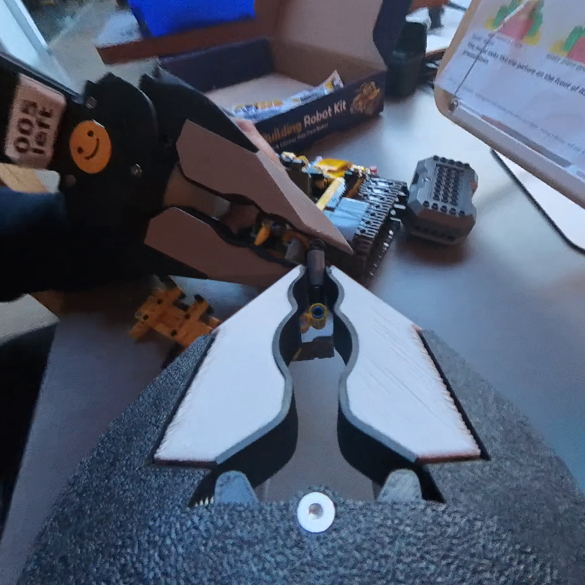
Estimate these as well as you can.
Say the depth of the spot at pixel 66,125. I need it in cm. -> roughly 18.1 cm
Determine whether the spot at pixel 17,337 is positioned farther from the camera than the spot at pixel 235,423. Write 1 for yes and 0 for no. -> 1
How far does the camera sit from the spot at pixel 303,29 (cm)? -> roughly 59.1 cm
Figure out whether the spot at pixel 80,130 or the spot at pixel 78,76 is nearer the camera. -> the spot at pixel 80,130
What is the depth value of the spot at pixel 314,30 (cm)? -> roughly 57.0 cm
What distance is there between the spot at pixel 314,30 and the spot at pixel 17,337 (cm)? -> roughly 64.2 cm
